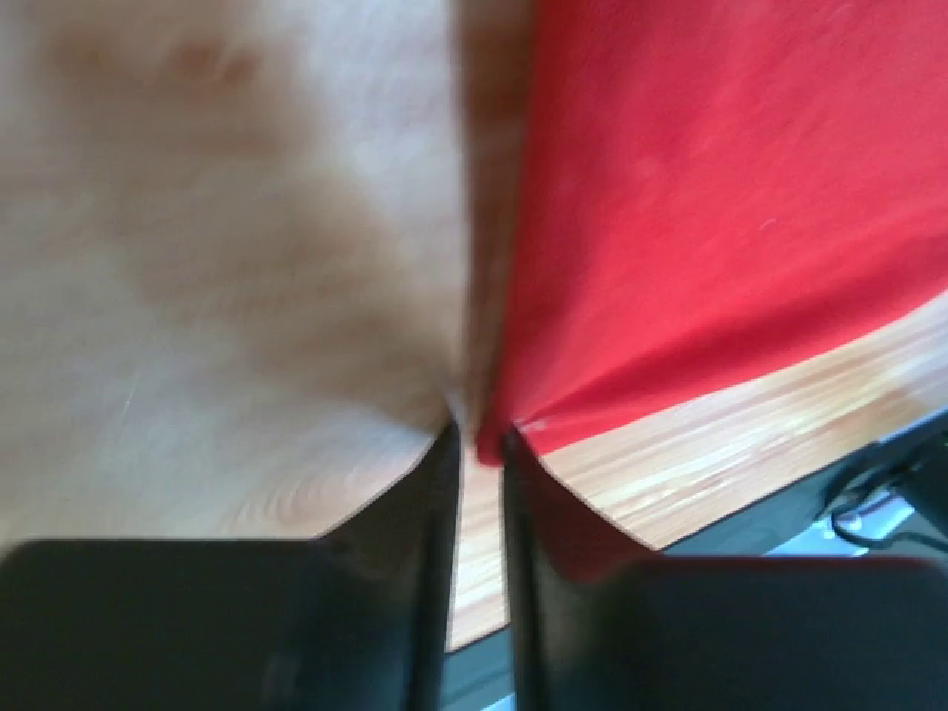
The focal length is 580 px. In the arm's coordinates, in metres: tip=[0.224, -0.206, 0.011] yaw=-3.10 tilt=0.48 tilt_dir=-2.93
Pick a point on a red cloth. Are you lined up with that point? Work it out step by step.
Red cloth: at (735, 188)
Spot straight below the gripper: (471, 425)
Gap right in the image ≈ 0.073 m
Gap up in the image ≈ 0.050 m
Image right, in the arm's axes = (cos(yaw), sin(yaw)) = (cos(-3.10), sin(-3.10)) = (-0.999, -0.042)
Image up, in the arm's axes = (-sin(yaw), cos(yaw)) = (0.042, -0.999)
Move = gap right × image right + gap up × image up = 0.073 × (-0.999, -0.042) + 0.050 × (0.042, -0.999) = (-0.071, -0.053) m
Target = tip + move = (0.224, -0.206) + (-0.071, -0.053) = (0.153, -0.259) m
Distance to move = √((-0.071)² + (-0.053)²) = 0.089 m
Lined up (within 0.02 m)? 0.089 ≥ 0.02, so no
